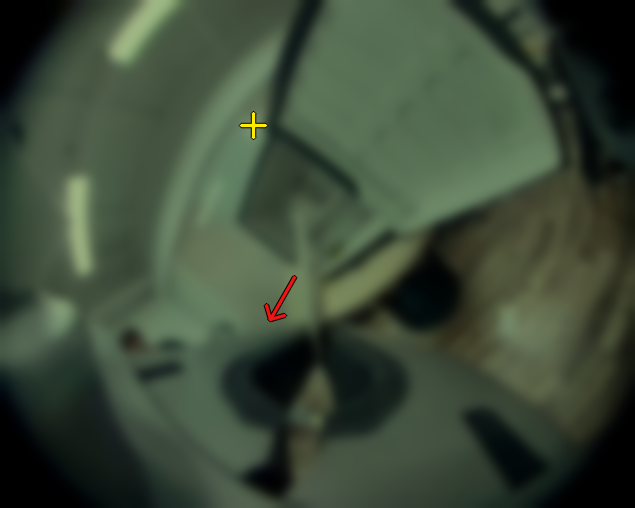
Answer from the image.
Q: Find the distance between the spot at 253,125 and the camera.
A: 50.7 in
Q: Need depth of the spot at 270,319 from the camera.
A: 82.2 in
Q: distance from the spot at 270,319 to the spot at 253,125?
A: 100.7 in
